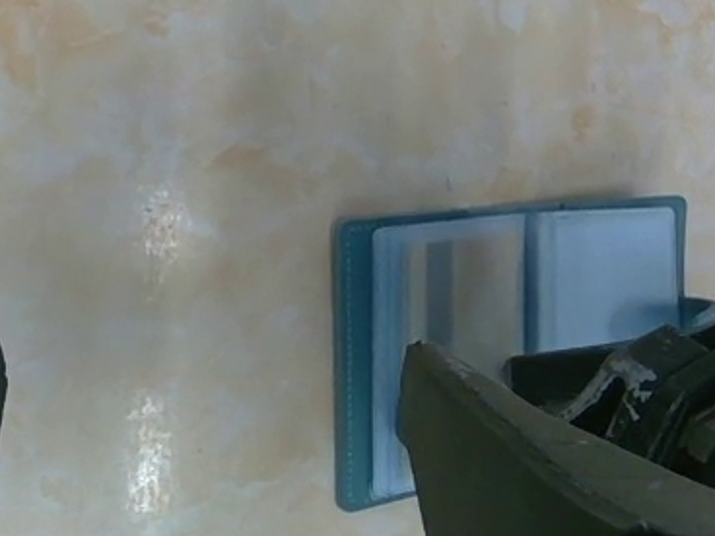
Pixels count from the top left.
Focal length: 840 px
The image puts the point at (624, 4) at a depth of 36.4 cm.
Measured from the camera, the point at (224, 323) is 26.9 cm away.
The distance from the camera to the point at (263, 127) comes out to 27.1 cm.
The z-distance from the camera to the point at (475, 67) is 32.1 cm.
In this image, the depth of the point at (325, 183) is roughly 28.7 cm.
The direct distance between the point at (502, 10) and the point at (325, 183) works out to 10.0 cm.
